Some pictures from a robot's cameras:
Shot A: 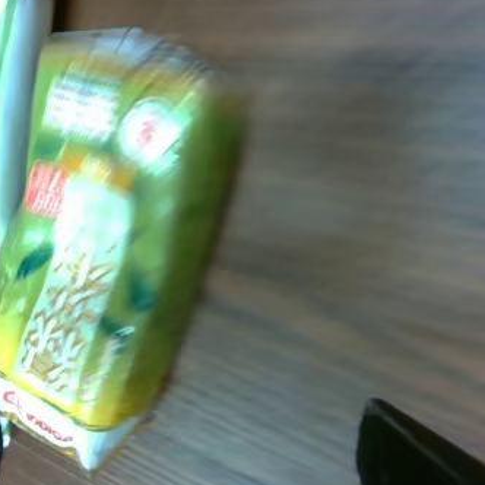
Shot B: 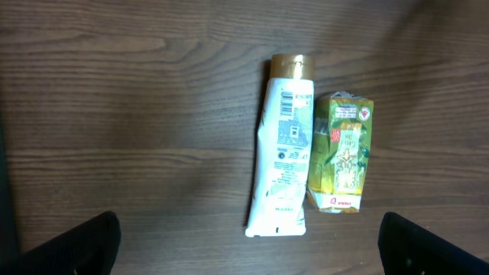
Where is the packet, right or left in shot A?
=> left
